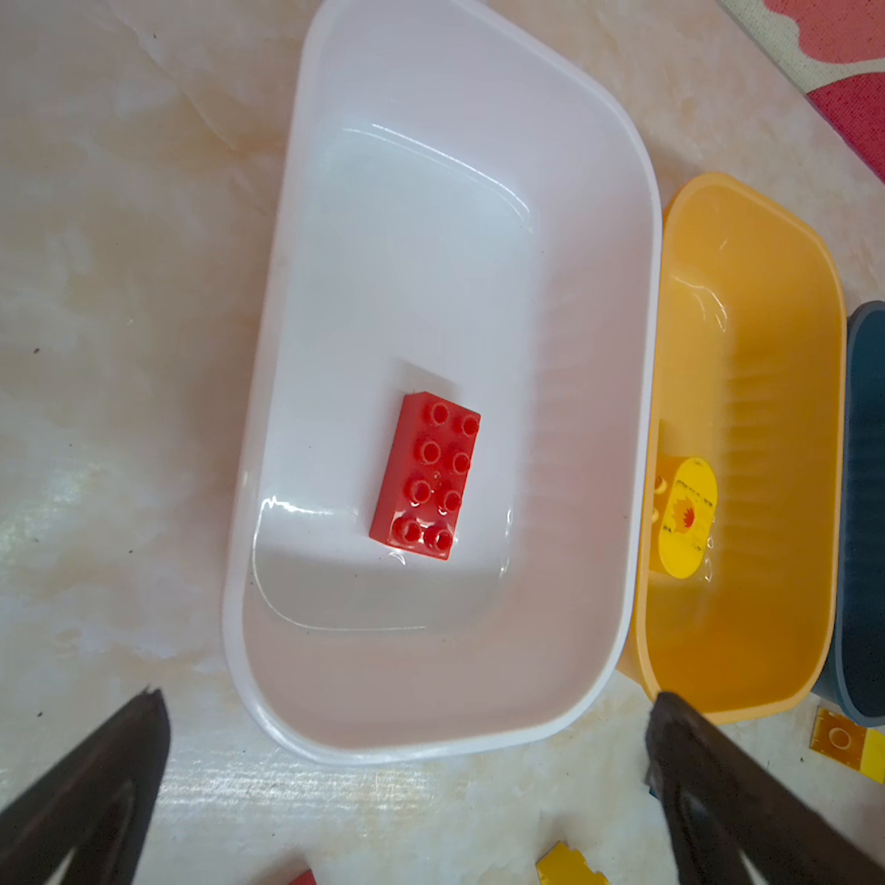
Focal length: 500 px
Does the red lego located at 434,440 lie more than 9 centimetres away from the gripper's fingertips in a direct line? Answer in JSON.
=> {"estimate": true}
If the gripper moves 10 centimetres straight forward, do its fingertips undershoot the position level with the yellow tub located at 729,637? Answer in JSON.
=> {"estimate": true}
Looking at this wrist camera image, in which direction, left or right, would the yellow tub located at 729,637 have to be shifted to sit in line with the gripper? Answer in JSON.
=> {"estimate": "left"}
